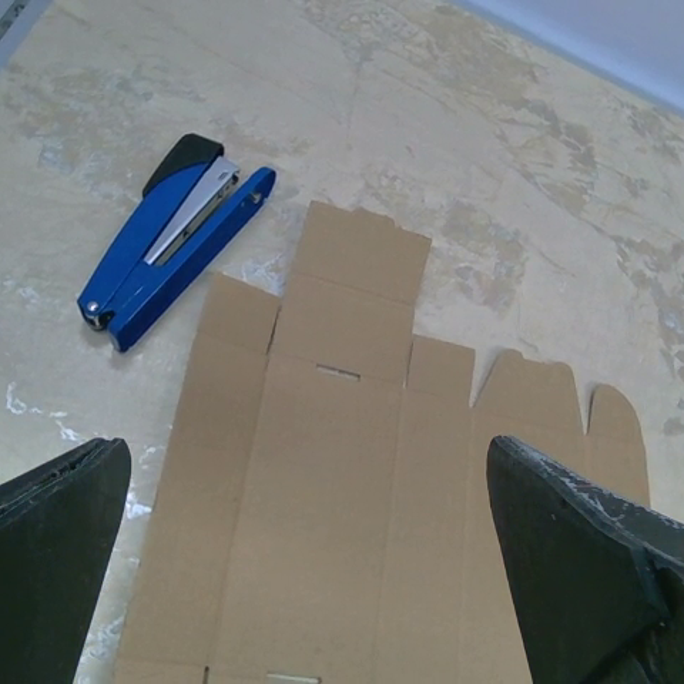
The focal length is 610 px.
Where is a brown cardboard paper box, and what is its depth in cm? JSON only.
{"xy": [321, 570], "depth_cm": 34.7}
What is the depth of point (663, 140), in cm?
57.4
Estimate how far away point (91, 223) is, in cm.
38.2
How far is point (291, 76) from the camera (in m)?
0.472
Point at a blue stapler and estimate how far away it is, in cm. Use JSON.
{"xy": [191, 214], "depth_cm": 37.9}
